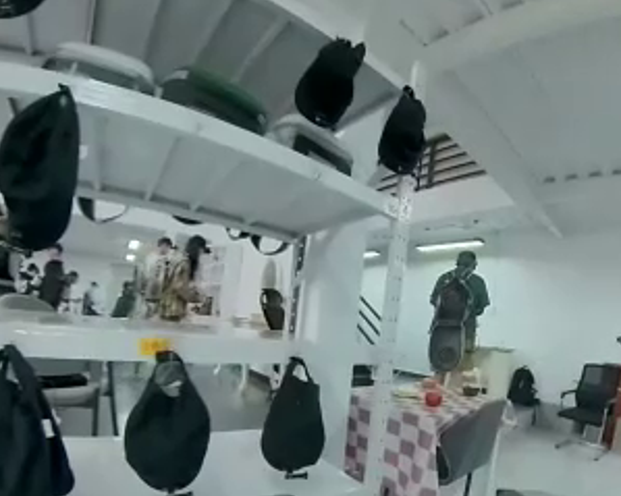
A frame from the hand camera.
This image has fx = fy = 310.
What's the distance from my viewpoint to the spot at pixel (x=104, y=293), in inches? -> 173.4 in
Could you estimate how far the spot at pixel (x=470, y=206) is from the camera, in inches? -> 151.5 in
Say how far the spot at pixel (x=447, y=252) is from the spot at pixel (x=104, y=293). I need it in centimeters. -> 514.3 cm
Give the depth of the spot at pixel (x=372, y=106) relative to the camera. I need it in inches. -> 45.4 in
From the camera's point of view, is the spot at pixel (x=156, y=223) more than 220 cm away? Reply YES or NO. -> YES
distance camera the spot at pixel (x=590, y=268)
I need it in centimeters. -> 304.0 cm
